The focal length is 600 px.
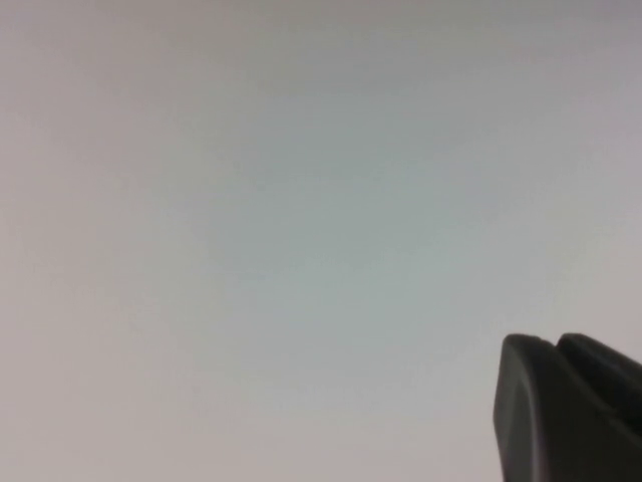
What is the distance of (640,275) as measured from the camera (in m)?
0.464

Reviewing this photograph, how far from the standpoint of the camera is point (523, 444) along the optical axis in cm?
9.8

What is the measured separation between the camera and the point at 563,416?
0.082 m

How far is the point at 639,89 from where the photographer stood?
17.44 inches

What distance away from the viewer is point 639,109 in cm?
44.6

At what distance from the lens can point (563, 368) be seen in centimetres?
9.5

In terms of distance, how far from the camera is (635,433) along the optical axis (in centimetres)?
8.0

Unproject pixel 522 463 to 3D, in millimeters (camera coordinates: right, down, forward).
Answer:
(33, 35, 99)

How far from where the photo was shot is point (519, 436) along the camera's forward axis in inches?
3.93

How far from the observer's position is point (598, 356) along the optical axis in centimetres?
9.9
